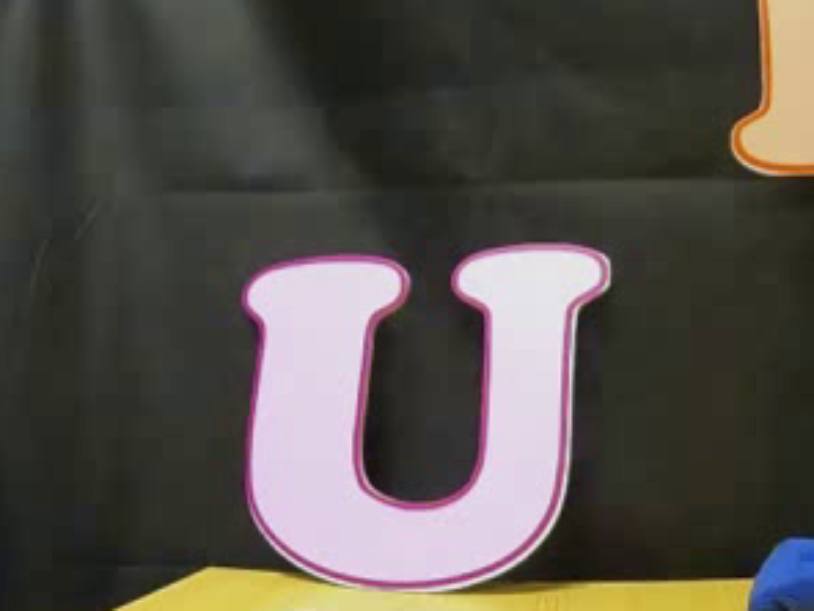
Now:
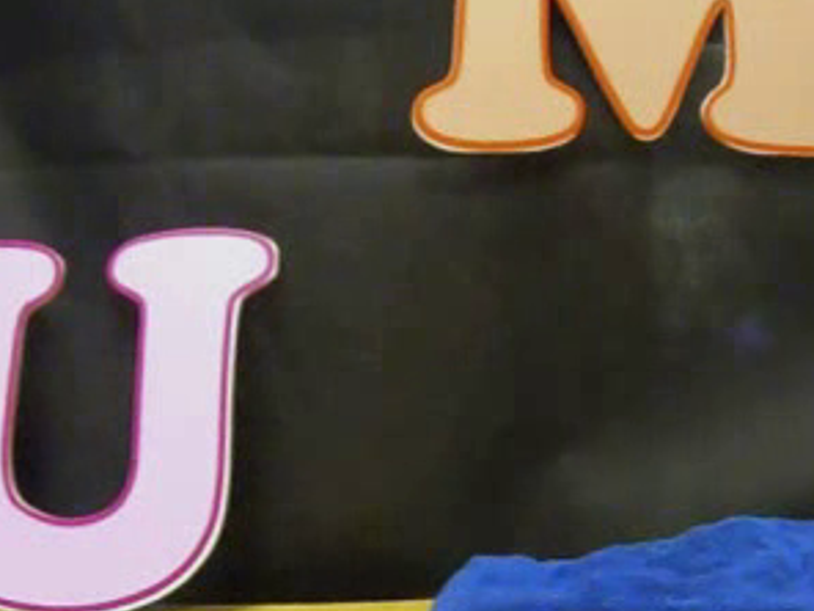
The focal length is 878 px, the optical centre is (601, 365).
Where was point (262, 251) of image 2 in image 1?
[596, 265]
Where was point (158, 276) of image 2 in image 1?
[500, 288]
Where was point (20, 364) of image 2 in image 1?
[370, 366]
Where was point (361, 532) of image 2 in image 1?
[696, 517]
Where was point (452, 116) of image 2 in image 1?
[766, 143]
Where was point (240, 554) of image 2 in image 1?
[578, 535]
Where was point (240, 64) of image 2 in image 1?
[565, 96]
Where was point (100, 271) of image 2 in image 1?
[445, 283]
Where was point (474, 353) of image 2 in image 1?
[793, 356]
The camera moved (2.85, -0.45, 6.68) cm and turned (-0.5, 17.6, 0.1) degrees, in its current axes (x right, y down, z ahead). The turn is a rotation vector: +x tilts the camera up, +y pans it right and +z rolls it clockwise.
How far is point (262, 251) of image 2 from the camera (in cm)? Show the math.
Match in image 1: (596, 265)
Lens distortion: too large to triangulate
Depth by eye ≈ 56.2 cm
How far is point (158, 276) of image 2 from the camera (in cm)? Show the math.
Match in image 1: (500, 288)
Lens distortion: too large to triangulate
Depth by eye ≈ 54.1 cm
